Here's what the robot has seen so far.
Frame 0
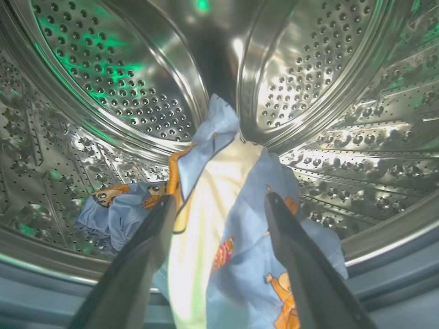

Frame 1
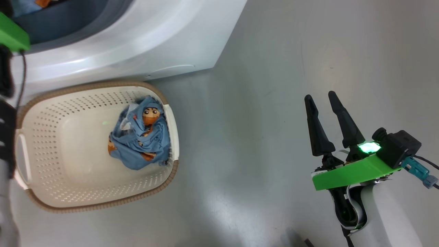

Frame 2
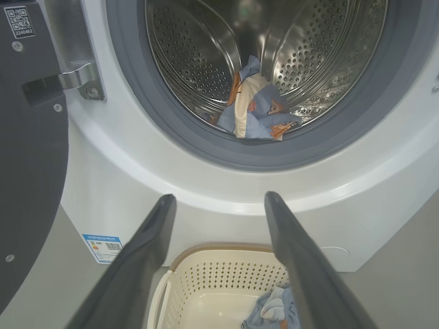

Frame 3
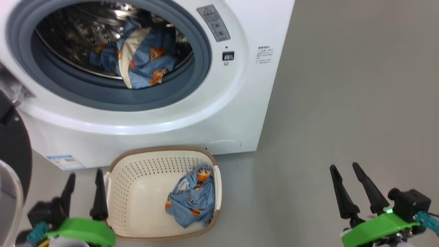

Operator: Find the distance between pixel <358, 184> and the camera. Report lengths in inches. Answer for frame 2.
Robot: The range from the camera to pixel <358, 184> is 12.5 inches.
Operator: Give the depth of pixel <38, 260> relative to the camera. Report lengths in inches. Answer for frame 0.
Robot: Pixel <38, 260> lies at roughly 5.2 inches from the camera.
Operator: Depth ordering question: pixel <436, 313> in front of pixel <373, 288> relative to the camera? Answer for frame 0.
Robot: yes
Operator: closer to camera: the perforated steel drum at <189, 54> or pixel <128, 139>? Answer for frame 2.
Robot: Between the perforated steel drum at <189, 54> and pixel <128, 139>, the one more in the foreground is pixel <128, 139>.
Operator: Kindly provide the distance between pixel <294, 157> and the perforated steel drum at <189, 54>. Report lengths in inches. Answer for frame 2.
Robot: The actual distance between pixel <294, 157> and the perforated steel drum at <189, 54> is close to 13.3 inches.
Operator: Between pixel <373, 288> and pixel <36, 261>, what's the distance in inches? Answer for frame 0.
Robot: The real-world distance between pixel <373, 288> and pixel <36, 261> is approximately 7.9 inches.
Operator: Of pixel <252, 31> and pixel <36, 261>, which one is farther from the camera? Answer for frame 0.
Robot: Of the two, pixel <36, 261> and pixel <252, 31>, the farther is pixel <252, 31>.
